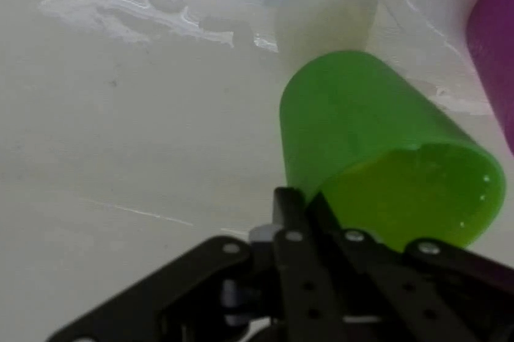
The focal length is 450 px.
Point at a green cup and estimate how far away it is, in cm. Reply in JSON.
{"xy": [370, 116], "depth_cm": 16.1}
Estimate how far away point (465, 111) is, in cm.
26.3
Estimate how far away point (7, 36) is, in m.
0.255
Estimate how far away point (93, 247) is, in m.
0.320
